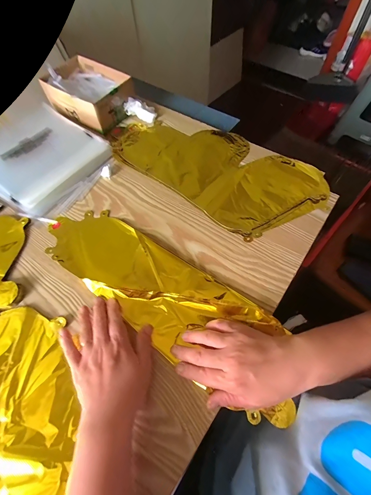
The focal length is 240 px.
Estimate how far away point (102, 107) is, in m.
0.529
